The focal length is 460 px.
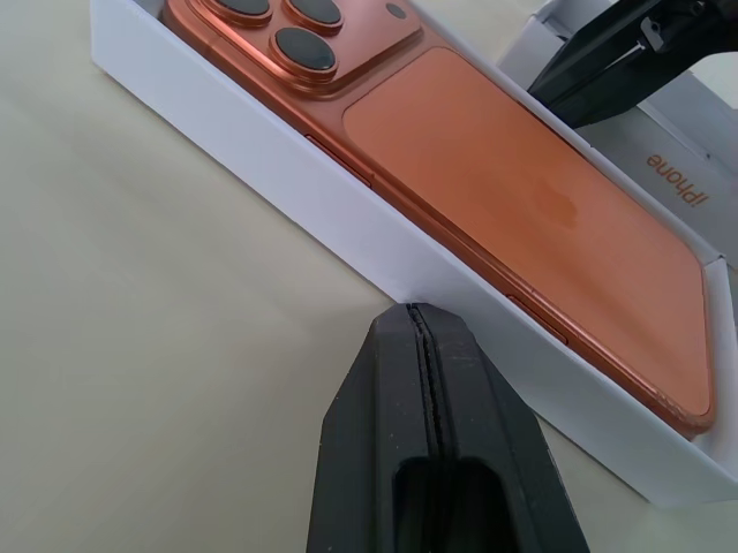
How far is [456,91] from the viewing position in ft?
0.422

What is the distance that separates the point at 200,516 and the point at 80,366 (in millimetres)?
31

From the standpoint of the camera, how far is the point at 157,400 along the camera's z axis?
0.076 m

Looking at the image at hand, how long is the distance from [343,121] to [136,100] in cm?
5.0

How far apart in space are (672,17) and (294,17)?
12.1 centimetres

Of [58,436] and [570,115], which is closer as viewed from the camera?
[58,436]

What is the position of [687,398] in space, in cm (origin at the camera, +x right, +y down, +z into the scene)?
(6.9, 2.6, 9.7)

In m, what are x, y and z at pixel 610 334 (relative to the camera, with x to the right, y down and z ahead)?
(0.052, 0.012, 0.097)

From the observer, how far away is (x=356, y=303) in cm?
9.9

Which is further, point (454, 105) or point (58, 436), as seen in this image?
point (454, 105)

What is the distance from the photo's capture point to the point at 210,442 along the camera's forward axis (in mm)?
75

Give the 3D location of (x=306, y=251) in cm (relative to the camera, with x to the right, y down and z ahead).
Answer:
(-1.4, -0.6, 10.0)

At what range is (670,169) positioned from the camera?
190 mm

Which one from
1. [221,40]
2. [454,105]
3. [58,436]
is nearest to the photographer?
[58,436]

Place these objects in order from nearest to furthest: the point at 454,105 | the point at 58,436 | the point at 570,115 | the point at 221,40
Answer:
the point at 58,436, the point at 221,40, the point at 454,105, the point at 570,115

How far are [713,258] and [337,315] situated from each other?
0.133m

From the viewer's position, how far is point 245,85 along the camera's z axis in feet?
0.305

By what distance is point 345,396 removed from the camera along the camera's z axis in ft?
0.230

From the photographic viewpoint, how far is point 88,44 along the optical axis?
10.9cm

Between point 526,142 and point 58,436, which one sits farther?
point 526,142

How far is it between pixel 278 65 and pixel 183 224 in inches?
1.51

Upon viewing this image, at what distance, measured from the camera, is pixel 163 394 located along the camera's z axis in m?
0.077

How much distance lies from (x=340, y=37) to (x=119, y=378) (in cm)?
9.1
